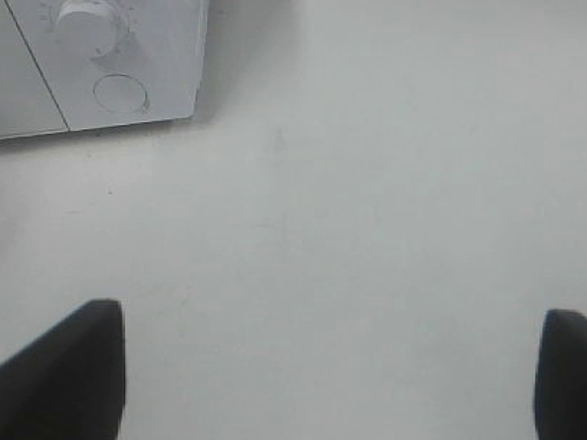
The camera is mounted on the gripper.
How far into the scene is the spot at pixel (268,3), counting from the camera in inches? roughly 24.8 in
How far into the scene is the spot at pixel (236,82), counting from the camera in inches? roughly 22.3 in
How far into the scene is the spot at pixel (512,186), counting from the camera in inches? roughly 18.3 in
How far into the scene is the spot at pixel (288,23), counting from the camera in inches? roughly 23.9 in
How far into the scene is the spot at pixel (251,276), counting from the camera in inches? roughly 17.7 in
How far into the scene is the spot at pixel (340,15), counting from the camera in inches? roughly 23.9 in
